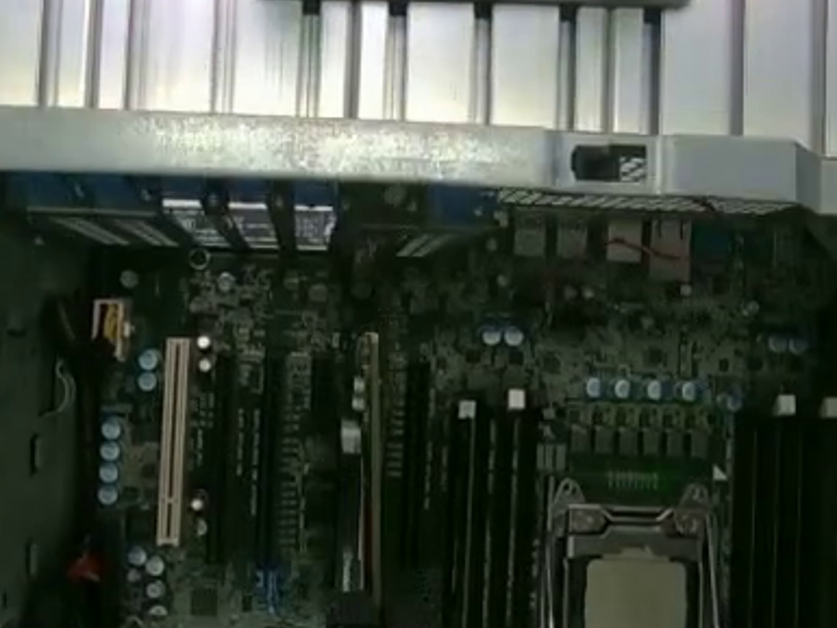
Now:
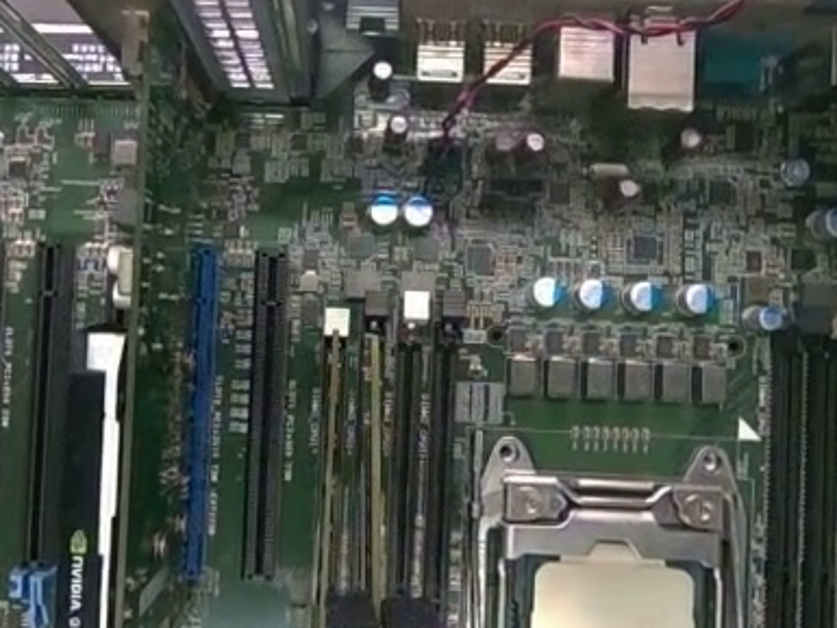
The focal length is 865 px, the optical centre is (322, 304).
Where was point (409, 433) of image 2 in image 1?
[506, 477]
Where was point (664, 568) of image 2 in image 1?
[667, 562]
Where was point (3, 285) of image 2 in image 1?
[237, 381]
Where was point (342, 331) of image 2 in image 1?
[470, 415]
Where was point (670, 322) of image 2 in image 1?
[670, 404]
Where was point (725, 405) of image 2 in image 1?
[705, 457]
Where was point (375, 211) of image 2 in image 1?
[485, 336]
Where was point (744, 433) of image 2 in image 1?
[717, 475]
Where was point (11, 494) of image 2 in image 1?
[244, 519]
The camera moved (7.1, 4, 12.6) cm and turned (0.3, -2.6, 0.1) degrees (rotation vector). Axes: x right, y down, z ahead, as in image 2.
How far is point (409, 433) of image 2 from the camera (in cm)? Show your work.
In image 1: (506, 477)
Lens distortion: small
Corrected for the turn = (506, 477) rotated by (-0.3, 2.6, -0.1) degrees = (548, 483)
Shift in x = 548 − 409 = 139 px
Pixels from centre = 548 − 322 = 226 px
Depth = (focal length × move right − pixels from centre × move ahead) / shift = (865 × 7.1 − 226 × 12.6) / 139 = (6141.5 − 2847.6) / 139 = 3293.9 / 139 = 23.7 cm
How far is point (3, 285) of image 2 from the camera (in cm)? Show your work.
In image 1: (237, 381)
Lens distortion: small
Corrected for the turn = (237, 381) rotated by (-0.3, 2.6, -0.1) degrees = (277, 385)
Shift in x = 277 − 3 = 274 px
Pixels from centre = 277 − 322 = -45 px
Depth = (focal length × move right − pixels from centre × move ahead) / shift = (865 × 7.1 − (-45) × 12.6) / 274 = (6141.5 − (-567)) / 274 = 6708.5 / 274 = 24.5 cm
